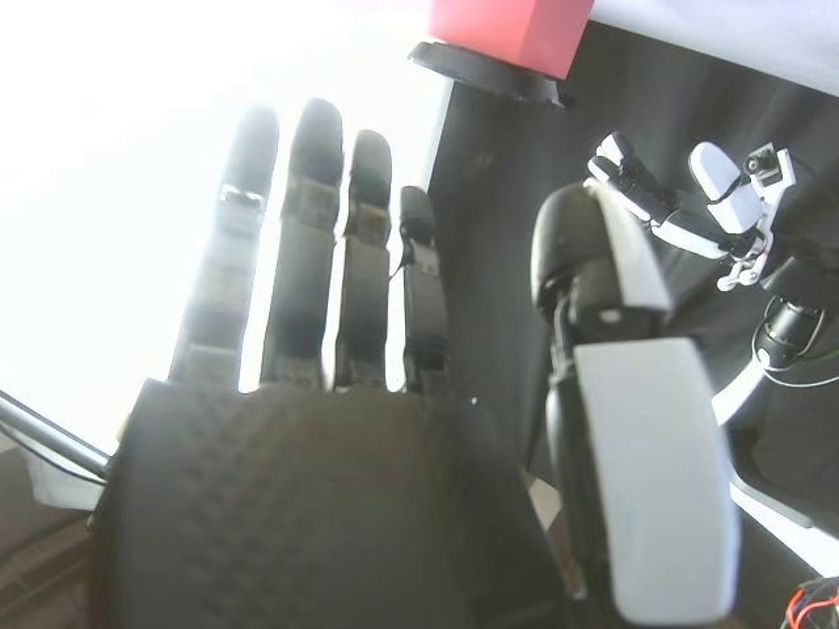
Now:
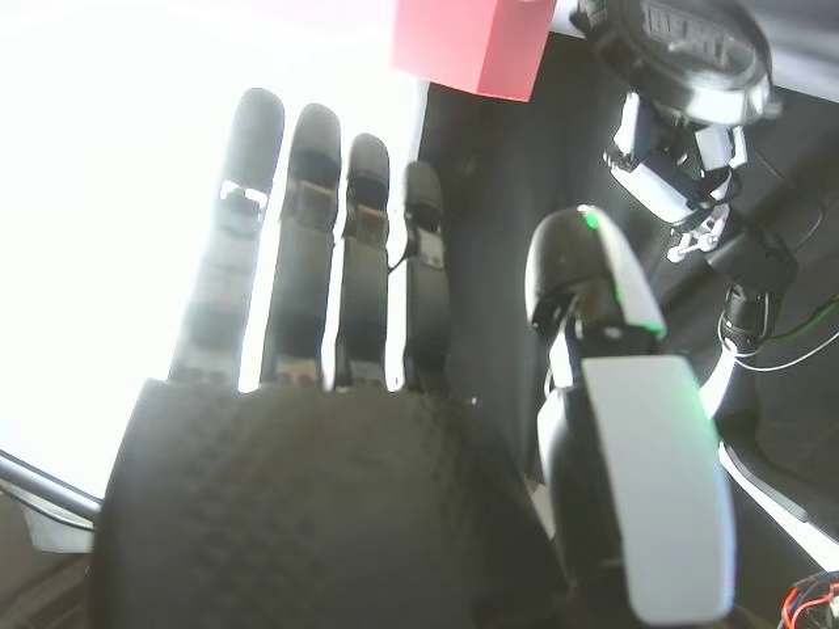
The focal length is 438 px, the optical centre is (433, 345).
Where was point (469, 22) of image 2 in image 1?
out of view
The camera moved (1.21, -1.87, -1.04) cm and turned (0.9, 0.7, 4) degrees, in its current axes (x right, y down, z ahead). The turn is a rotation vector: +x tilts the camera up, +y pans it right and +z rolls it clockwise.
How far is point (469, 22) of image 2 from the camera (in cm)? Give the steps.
Match in image 1: out of view, so can't triangulate
Estimated depth ≈ 38.4 cm
